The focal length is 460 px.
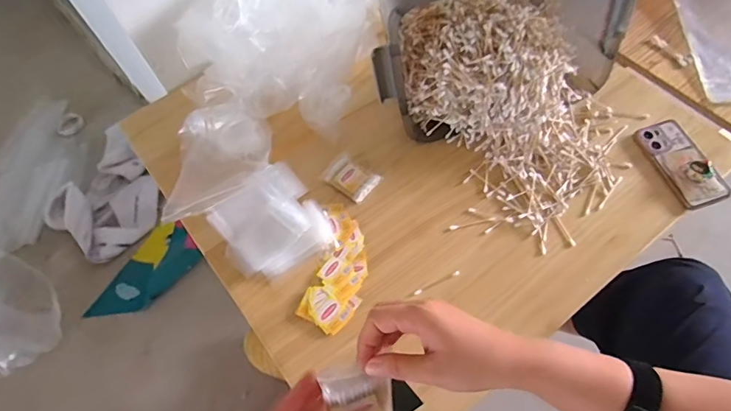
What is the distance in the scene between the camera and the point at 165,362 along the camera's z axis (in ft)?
3.990

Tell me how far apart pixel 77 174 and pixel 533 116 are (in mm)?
1430

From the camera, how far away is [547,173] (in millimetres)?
736

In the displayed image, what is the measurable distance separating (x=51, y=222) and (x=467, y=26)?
1345 millimetres

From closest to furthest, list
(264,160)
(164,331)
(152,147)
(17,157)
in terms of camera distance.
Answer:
(264,160), (152,147), (164,331), (17,157)

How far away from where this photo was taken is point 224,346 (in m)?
1.183

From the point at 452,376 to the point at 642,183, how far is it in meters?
0.559

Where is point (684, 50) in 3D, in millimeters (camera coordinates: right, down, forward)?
(618, -300, 851)

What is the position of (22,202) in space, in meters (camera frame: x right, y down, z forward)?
(-1.008, 0.000, 1.529)

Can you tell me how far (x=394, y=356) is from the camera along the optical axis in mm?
361

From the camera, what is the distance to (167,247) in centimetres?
138.6

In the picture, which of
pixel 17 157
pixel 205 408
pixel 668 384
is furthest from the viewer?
pixel 17 157

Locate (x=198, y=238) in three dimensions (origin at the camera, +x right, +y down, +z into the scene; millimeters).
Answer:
(-249, 52, 742)

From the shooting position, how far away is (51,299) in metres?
1.358

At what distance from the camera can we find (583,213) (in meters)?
0.690

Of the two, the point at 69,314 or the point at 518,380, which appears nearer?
the point at 518,380

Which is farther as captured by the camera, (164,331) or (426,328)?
(164,331)

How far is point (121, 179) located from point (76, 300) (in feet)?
1.250

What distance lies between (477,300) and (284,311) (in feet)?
0.928

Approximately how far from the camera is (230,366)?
1.161 m

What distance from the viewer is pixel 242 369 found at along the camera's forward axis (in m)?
1.149

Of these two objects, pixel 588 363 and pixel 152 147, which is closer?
pixel 588 363

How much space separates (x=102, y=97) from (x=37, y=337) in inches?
34.79
